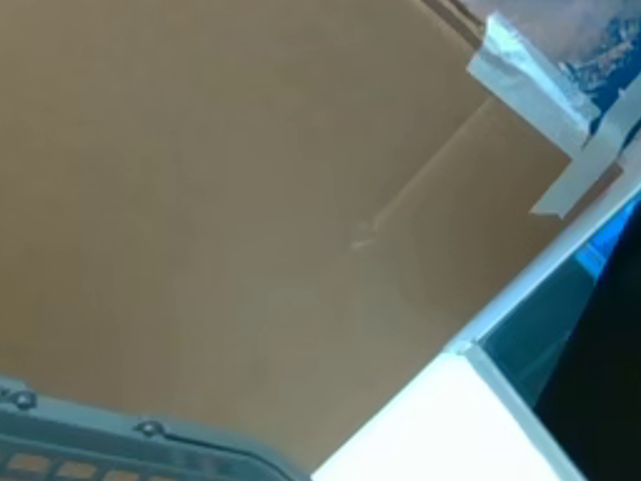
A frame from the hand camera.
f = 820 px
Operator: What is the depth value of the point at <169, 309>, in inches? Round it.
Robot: 25 inches.
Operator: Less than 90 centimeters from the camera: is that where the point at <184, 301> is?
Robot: Yes.
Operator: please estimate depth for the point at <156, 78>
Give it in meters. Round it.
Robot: 0.51 meters.
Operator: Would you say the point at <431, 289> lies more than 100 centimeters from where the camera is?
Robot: No.
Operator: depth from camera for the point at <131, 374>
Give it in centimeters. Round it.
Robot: 67 centimeters.
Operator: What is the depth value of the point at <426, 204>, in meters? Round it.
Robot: 0.70 meters.
